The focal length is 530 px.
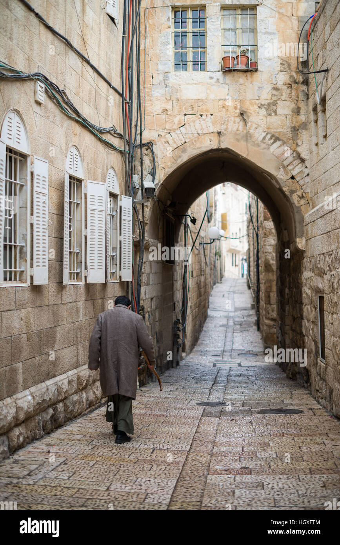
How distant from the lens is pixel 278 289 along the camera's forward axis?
11.4 meters

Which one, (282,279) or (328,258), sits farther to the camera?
(282,279)

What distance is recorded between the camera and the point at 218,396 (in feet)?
24.3

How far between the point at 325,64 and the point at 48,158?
378 centimetres

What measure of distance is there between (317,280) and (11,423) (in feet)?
14.7

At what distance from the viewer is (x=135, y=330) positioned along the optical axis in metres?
4.86

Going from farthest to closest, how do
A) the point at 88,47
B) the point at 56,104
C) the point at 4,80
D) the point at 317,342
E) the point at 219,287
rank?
the point at 219,287 > the point at 317,342 > the point at 88,47 > the point at 56,104 > the point at 4,80

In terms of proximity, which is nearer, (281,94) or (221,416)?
(221,416)

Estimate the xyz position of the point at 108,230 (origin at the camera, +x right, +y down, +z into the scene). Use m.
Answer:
(-0.78, -0.53, 6.62)

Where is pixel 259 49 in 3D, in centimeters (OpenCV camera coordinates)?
(138, -344, 812)

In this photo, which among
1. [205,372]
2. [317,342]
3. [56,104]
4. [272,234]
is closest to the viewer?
[56,104]

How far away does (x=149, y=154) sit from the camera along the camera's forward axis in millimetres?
8258

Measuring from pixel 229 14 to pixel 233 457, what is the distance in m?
6.88

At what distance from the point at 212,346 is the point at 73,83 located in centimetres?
1098

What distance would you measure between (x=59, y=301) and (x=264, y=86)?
4.97 m

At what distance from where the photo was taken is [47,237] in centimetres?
480

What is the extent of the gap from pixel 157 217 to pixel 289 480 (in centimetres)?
611

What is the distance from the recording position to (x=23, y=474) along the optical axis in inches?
143

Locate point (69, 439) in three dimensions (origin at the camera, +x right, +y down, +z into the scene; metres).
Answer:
(-0.88, 1.47, 4.61)

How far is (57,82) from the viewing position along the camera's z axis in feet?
16.6

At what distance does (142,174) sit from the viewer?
7676 mm

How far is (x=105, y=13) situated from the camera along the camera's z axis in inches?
259

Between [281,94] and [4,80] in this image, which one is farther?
[281,94]
